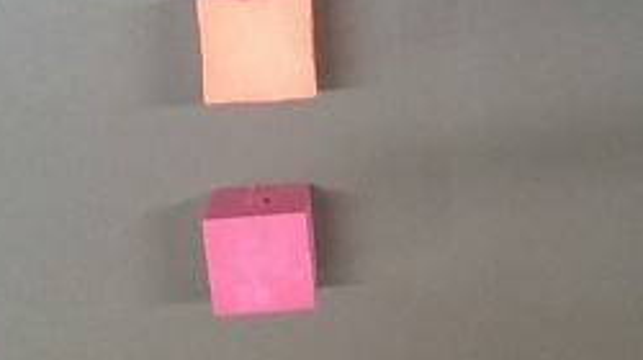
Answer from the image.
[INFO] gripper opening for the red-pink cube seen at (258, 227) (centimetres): 6.1
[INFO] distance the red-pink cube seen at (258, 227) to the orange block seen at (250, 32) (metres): 0.112
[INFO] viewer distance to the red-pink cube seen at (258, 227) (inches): 22.4
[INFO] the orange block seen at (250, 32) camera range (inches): 21.4
